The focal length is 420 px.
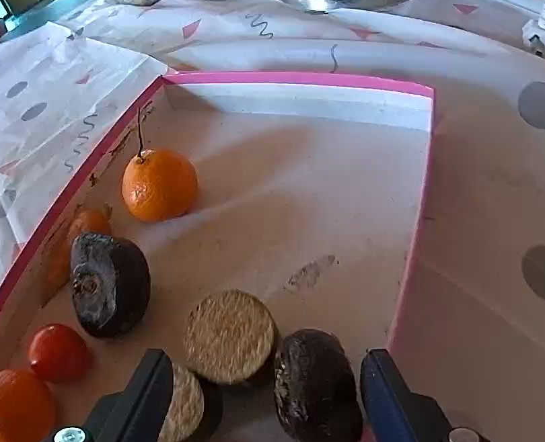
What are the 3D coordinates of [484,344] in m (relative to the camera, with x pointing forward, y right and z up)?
(0.149, 0.088, -0.050)

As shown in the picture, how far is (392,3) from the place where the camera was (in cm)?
34.2

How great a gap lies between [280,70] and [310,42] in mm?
33

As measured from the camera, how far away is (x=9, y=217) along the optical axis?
265mm

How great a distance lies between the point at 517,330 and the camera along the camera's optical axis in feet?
0.49

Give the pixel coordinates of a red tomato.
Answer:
(58, 352)

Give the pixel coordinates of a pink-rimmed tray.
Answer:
[410,222]

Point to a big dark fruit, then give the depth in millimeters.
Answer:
(108,283), 168 millimeters

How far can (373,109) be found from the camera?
229mm

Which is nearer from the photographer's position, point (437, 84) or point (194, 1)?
point (437, 84)

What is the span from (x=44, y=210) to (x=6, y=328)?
0.10 meters

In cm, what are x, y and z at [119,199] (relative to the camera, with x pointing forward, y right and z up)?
(24.1, -9.4, 1.4)

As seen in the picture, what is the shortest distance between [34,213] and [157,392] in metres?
0.22

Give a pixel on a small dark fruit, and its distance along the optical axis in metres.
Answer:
(319,403), 0.113 metres

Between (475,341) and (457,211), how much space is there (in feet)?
0.22

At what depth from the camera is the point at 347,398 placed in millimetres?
115

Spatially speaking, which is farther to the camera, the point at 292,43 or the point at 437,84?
the point at 292,43

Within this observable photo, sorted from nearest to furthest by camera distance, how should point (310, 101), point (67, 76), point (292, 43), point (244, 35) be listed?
1. point (310, 101)
2. point (292, 43)
3. point (244, 35)
4. point (67, 76)

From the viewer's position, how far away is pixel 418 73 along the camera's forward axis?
0.25 m

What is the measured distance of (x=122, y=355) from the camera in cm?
17.7

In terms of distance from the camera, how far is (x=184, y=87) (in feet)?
0.90
